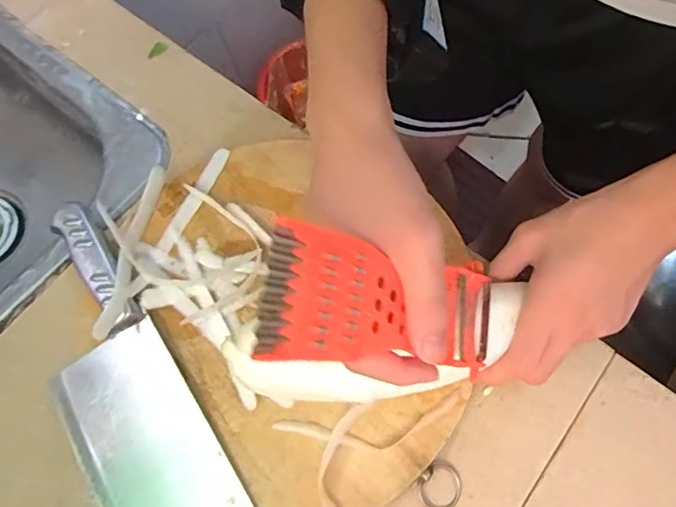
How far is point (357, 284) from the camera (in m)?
0.256
